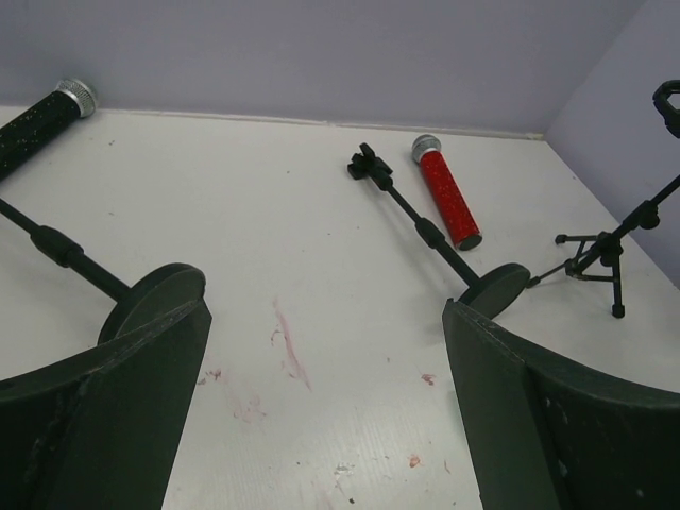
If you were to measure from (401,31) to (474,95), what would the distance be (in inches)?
9.22

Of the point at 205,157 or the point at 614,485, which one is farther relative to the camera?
the point at 205,157

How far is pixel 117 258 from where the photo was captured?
44.7 cm

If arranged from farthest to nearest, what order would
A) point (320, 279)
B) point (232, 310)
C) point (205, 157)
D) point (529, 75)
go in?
point (529, 75) → point (205, 157) → point (320, 279) → point (232, 310)

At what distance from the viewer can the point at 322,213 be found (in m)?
0.586

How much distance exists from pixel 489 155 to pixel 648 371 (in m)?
0.464

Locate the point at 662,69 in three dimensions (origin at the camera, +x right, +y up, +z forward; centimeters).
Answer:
(58.7, 35.0, 75.6)

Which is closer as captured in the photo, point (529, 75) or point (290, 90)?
point (290, 90)

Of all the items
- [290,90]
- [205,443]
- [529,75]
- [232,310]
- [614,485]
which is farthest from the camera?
[529,75]

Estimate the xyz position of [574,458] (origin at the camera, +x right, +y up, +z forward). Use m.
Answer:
(0.037, -0.032, 0.066)

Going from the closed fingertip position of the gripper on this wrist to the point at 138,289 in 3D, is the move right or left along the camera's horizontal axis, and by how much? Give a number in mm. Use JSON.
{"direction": "left", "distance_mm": 150}

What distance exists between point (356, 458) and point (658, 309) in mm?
586

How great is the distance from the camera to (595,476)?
0.207 ft

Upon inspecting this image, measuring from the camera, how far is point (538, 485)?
7.9cm

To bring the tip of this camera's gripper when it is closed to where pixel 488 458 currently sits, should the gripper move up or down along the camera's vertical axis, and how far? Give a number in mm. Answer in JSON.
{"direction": "down", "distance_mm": 32}

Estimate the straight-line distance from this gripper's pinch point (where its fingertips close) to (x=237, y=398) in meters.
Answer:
0.284

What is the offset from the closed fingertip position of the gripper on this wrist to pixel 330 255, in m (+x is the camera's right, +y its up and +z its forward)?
(-0.009, 0.025, 0.390)

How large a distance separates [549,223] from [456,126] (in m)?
0.281

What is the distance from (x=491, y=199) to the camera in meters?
0.733

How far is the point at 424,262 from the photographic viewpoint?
58.1cm

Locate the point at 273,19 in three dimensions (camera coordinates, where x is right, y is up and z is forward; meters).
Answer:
(-0.097, 0.336, 0.576)

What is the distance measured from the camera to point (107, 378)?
0.087 metres

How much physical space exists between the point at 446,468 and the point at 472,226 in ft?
1.092

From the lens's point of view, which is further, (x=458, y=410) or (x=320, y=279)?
(x=320, y=279)

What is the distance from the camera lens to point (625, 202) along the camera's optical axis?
83.5cm

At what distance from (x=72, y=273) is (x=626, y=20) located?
101.7 cm

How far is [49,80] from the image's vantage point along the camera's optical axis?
0.543 metres
